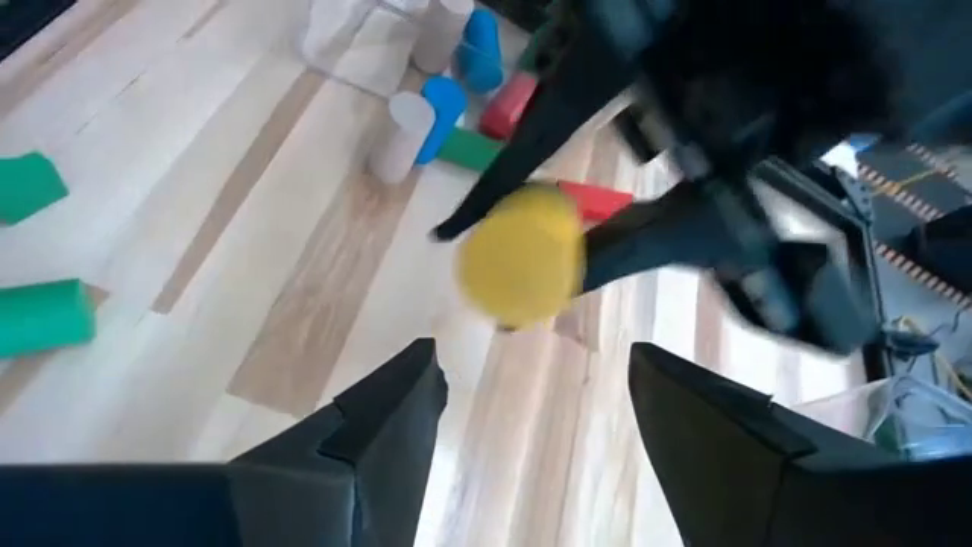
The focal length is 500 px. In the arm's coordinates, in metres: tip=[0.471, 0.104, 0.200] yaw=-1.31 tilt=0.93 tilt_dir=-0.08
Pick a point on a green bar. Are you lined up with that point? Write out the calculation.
Green bar: pixel (46, 310)
Going straight down, the gripper lands at: (360, 470)
Error right in the image ≈ -0.151 m
Error up in the image ≈ 0.053 m
Image right, in the arm's axes = (cos(yaw), sin(yaw)) = (cos(-1.31), sin(-1.31)) = (0.258, -0.966)
Image up, in the arm's axes = (-sin(yaw), cos(yaw)) = (0.966, 0.258)
Move = error right × image right + error up × image up = -0.151 × (0.258, -0.966) + 0.053 × (0.966, 0.258) = (0.012, 0.160) m
Goal = tip + move = (0.471, 0.104) + (0.012, 0.160) = (0.483, 0.264) m
Length of the move = √(0.012² + 0.160²) = 0.160 m
Lined up (within 0.02 m)? 0.160 ≥ 0.02, so no
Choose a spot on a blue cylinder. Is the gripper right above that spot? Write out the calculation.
Blue cylinder: pixel (444, 93)
Going straight down, the gripper lands at: (360, 470)
Error right in the image ≈ 0.009 m
Error up in the image ≈ 0.220 m
Image right, in the arm's axes = (cos(yaw), sin(yaw)) = (cos(-1.31), sin(-1.31)) = (0.258, -0.966)
Image up, in the arm's axes = (-sin(yaw), cos(yaw)) = (0.966, 0.258)
Move = error right × image right + error up × image up = 0.009 × (0.258, -0.966) + 0.220 × (0.966, 0.258) = (0.215, 0.048) m
Goal = tip + move = (0.471, 0.104) + (0.215, 0.048) = (0.686, 0.152) m
Length of the move = √(0.215² + 0.048²) = 0.220 m
Lined up (within 0.02 m)? 0.220 ≥ 0.02, so no
